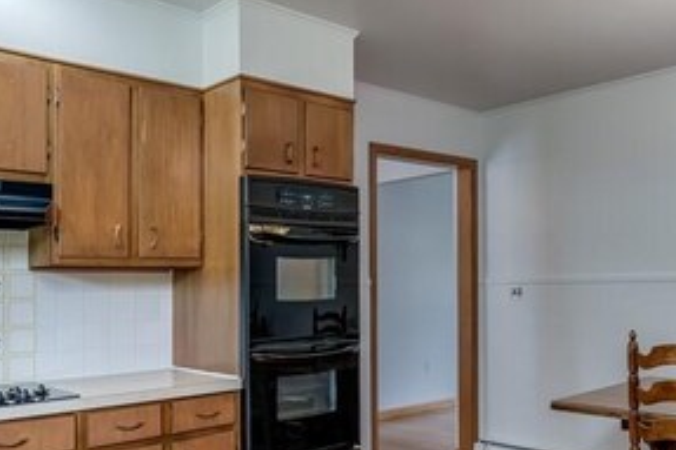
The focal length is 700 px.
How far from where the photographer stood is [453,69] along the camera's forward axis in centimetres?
426

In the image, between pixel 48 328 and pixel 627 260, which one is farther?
pixel 627 260

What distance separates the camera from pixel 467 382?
506 centimetres

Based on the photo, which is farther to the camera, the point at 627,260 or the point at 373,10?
the point at 627,260

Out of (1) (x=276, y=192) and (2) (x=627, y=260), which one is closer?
(1) (x=276, y=192)

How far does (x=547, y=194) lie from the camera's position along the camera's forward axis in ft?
15.6

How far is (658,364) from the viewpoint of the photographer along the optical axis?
266 centimetres

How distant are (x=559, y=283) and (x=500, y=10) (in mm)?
2024

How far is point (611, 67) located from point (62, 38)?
2.92 metres

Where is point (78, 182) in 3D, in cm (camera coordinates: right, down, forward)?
(-104, -16, 309)

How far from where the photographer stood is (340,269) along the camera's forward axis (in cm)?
341

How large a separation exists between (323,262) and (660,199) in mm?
2205

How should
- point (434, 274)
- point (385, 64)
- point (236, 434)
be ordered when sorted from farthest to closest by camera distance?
point (434, 274) → point (385, 64) → point (236, 434)

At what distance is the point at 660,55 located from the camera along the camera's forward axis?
3900 millimetres

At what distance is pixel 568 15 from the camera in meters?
3.40

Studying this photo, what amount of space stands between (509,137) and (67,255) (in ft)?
10.4

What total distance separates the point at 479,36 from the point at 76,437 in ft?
8.73

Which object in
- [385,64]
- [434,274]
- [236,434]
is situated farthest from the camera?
[434,274]

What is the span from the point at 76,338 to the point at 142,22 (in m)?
1.43

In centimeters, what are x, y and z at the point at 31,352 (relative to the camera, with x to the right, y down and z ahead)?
(-128, 56, 316)

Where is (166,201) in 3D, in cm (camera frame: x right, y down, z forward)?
(-75, -9, 332)

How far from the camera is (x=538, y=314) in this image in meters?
4.73

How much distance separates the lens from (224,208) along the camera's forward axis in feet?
10.7
